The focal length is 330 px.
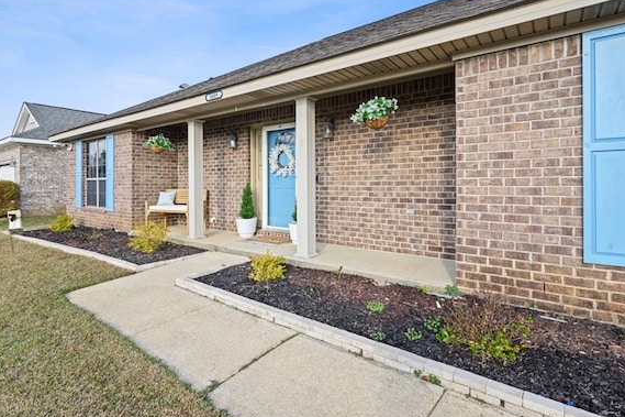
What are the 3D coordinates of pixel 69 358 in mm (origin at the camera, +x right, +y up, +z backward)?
(-1878, -1155, -2533)

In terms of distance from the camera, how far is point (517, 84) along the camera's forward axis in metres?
3.13

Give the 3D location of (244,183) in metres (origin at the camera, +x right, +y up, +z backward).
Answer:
(-1.51, 0.56, -7.21)

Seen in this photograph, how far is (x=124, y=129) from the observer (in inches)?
313

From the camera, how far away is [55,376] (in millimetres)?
2291

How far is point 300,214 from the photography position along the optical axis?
16.0 ft

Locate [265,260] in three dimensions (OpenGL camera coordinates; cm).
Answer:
(-60, -66, -416)

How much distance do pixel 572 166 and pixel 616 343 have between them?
4.75 feet

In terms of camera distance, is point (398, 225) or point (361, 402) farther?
point (398, 225)

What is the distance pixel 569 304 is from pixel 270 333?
2.69 m

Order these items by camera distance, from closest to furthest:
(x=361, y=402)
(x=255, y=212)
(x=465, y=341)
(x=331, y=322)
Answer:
(x=361, y=402), (x=465, y=341), (x=331, y=322), (x=255, y=212)

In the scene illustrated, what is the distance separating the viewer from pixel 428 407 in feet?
6.35

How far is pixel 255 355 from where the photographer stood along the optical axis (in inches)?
101

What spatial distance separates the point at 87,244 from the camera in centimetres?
671

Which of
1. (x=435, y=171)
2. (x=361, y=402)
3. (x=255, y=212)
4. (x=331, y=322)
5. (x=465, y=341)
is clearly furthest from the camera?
(x=255, y=212)

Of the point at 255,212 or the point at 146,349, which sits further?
the point at 255,212

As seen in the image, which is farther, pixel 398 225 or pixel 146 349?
pixel 398 225

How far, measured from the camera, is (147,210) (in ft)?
25.4

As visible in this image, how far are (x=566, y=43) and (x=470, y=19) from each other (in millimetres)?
858

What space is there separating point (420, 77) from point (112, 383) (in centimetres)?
440

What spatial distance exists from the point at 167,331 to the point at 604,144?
414 cm

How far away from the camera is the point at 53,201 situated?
47.3ft

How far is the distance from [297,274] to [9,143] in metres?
16.0
